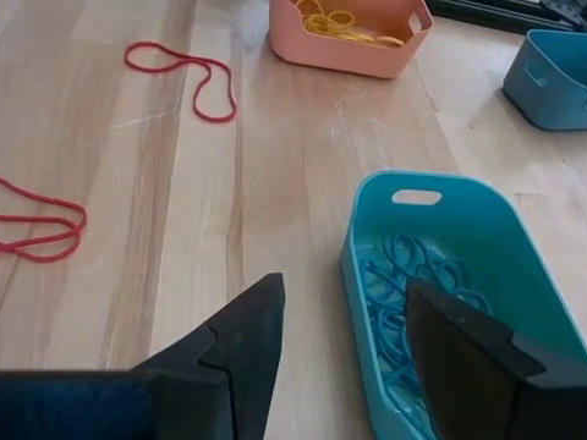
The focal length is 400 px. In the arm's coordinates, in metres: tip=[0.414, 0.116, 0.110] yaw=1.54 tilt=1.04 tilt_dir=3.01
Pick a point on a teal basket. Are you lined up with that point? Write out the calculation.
Teal basket: at (470, 227)
Where the gripper would land if it went straight down: (288, 402)
Offset right in the picture ≈ 0.112 m
Offset up in the picture ≈ 0.106 m
Picture right, in the arm's axes = (cos(yaw), sin(yaw)) = (cos(1.54), sin(1.54)) = (0.031, 1.000)
Picture up, in the arm's axes = (-sin(yaw), cos(yaw)) = (-1.000, 0.031)
Move = offset right · picture right + offset up · picture up = 0.112 · (0.031, 1.000) + 0.106 · (-1.000, 0.031) = (-0.103, 0.115) m
Goal = tip + move = (0.414, 0.116) + (-0.103, 0.115) = (0.311, 0.231) m
Distance to move = √((-0.103)² + 0.115²) = 0.154 m
Lined up (within 0.02 m)? 0.154 ≥ 0.02, so no
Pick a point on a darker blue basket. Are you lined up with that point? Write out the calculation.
Darker blue basket: at (550, 89)
Where the gripper would land if it went straight down: (288, 402)
Offset right in the picture ≈ 0.246 m
Offset up in the picture ≈ 0.293 m
Picture right, in the arm's axes = (cos(yaw), sin(yaw)) = (cos(1.54), sin(1.54)) = (0.031, 1.000)
Picture up, in the arm's axes = (-sin(yaw), cos(yaw)) = (-1.000, 0.031)
Move = offset right · picture right + offset up · picture up = 0.246 · (0.031, 1.000) + 0.293 · (-1.000, 0.031) = (-0.285, 0.255) m
Goal = tip + move = (0.414, 0.116) + (-0.285, 0.255) = (0.129, 0.371) m
Distance to move = √((-0.285)² + 0.255²) = 0.382 m
Lined up (within 0.02 m)? 0.382 ≥ 0.02, so no
